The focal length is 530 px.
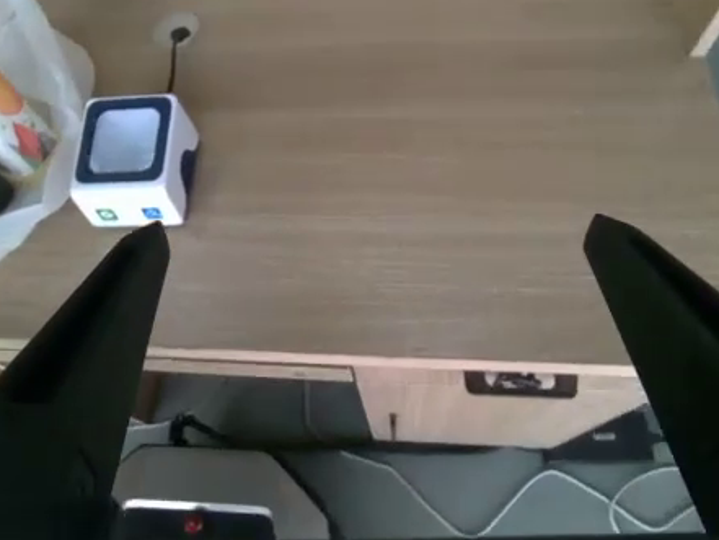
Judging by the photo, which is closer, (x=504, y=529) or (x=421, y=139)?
(x=421, y=139)

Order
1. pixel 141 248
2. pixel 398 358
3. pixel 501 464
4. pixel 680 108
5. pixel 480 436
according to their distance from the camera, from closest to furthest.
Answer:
1. pixel 141 248
2. pixel 398 358
3. pixel 680 108
4. pixel 480 436
5. pixel 501 464

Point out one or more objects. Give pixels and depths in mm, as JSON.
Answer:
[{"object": "scanner", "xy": [131, 159], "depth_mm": 476}]

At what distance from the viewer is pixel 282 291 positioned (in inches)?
18.59

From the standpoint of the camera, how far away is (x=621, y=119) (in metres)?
0.53

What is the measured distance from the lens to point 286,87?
1.900 ft

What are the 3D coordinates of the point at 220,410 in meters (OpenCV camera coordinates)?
(-0.299, 0.300, 1.135)

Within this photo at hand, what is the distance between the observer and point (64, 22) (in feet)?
2.15

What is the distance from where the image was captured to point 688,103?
21.13 inches

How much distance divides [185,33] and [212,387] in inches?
30.17

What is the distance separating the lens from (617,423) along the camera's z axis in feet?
3.51

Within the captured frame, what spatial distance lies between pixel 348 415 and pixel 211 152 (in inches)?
28.38

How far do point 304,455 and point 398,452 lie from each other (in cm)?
19.2

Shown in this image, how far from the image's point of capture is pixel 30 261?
0.50 metres

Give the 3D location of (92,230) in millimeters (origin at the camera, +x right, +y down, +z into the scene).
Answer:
(-264, -39, 513)

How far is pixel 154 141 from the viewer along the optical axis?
1.578ft

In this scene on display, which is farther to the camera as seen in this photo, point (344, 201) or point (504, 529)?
point (504, 529)

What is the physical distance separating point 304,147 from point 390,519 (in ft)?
2.61
